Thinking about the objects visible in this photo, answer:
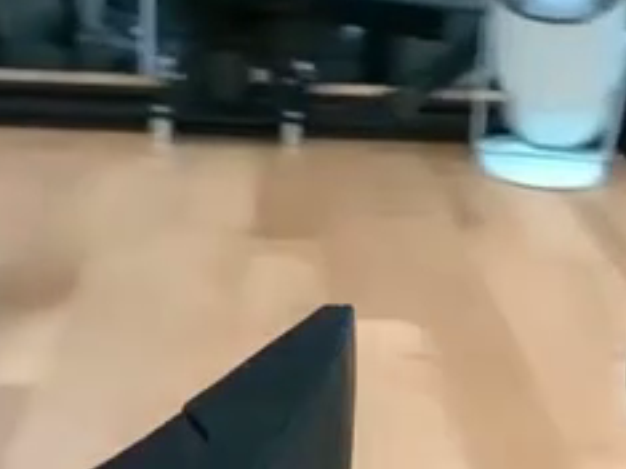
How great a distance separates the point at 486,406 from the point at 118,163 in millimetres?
297

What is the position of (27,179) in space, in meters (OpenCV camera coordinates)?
(-0.165, -0.033, 0.525)

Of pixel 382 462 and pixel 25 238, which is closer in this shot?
pixel 382 462

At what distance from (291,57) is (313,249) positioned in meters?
0.298

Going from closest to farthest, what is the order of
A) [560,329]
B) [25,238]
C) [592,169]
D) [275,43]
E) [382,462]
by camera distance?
[382,462] → [560,329] → [25,238] → [592,169] → [275,43]

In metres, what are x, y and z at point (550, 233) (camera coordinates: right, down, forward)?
(0.135, -0.001, 0.480)

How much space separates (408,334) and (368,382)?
0.040 m

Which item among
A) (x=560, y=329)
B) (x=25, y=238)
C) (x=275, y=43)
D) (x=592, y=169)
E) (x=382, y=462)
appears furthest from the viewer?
(x=275, y=43)

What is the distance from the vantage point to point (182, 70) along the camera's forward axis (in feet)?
2.325

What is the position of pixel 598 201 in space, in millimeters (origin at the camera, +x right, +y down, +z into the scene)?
(176, -21, 517)

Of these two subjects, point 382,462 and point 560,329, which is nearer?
point 382,462

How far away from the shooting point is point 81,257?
1.466 feet

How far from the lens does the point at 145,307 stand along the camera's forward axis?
0.406 meters

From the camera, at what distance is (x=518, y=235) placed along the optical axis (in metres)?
0.476

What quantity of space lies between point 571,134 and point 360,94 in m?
0.158

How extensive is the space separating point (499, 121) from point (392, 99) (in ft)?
0.268

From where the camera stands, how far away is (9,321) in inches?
15.61

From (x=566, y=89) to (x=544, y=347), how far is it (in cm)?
26.0

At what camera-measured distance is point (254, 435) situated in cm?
7.2

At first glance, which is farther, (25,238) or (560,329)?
(25,238)

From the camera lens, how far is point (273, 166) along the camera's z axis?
0.549 meters

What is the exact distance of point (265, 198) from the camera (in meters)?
0.510

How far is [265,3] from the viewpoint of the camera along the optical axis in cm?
69.2
